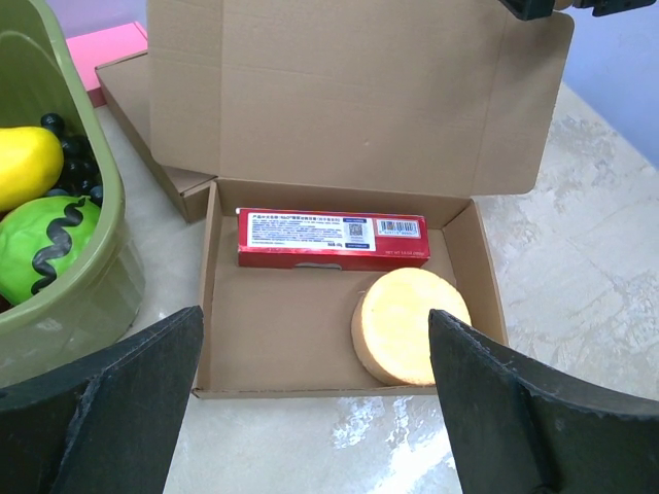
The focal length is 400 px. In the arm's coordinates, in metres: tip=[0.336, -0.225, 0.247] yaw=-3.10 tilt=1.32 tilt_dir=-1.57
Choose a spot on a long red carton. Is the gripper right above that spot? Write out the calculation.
Long red carton: at (284, 239)
Spot straight below the gripper: (283, 393)
Gap right in the picture ≈ -0.008 m
Gap up in the picture ≈ 0.132 m
Picture right, in the arm's axes = (cos(yaw), sin(yaw)) = (cos(-3.10), sin(-3.10)) = (-0.999, -0.042)
Picture up, in the arm's axes = (-sin(yaw), cos(yaw)) = (0.042, -0.999)
Move = gap right · picture right + gap up · picture up = -0.008 · (-0.999, -0.042) + 0.132 · (0.042, -0.999) = (0.014, -0.132) m
New position = tip + move = (0.336, -0.225) + (0.014, -0.132) = (0.350, -0.357) m
Distance to move = √(0.014² + (-0.132)²) = 0.133 m
Lined up (within 0.02 m)? 0.133 ≥ 0.02, so no
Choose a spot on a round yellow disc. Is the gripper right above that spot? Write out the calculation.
Round yellow disc: at (389, 319)
Spot straight below the gripper: (283, 393)
Gap right in the picture ≈ 0.090 m
Gap up in the picture ≈ 0.062 m
Picture right, in the arm's axes = (cos(yaw), sin(yaw)) = (cos(-3.10), sin(-3.10)) = (-0.999, -0.042)
Picture up, in the arm's axes = (-sin(yaw), cos(yaw)) = (0.042, -0.999)
Move = gap right · picture right + gap up · picture up = 0.090 · (-0.999, -0.042) + 0.062 · (0.042, -0.999) = (-0.087, -0.066) m
New position = tip + move = (0.336, -0.225) + (-0.087, -0.066) = (0.249, -0.291) m
Distance to move = √((-0.087)² + (-0.066)²) = 0.109 m
Lined up (within 0.02 m)? 0.109 ≥ 0.02, so no
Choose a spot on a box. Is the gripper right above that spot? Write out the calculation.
Box: at (125, 76)
Spot straight below the gripper: (283, 393)
Gap right in the picture ≈ -0.178 m
Gap up in the picture ≈ 0.296 m
Picture right, in the arm's axes = (cos(yaw), sin(yaw)) = (cos(-3.10), sin(-3.10)) = (-0.999, -0.042)
Picture up, in the arm's axes = (-sin(yaw), cos(yaw)) = (0.042, -0.999)
Move = gap right · picture right + gap up · picture up = -0.178 · (-0.999, -0.042) + 0.296 · (0.042, -0.999) = (0.190, -0.288) m
New position = tip + move = (0.336, -0.225) + (0.190, -0.288) = (0.526, -0.513) m
Distance to move = √(0.190² + (-0.288)²) = 0.345 m
Lined up (within 0.02 m)? 0.345 ≥ 0.02, so no
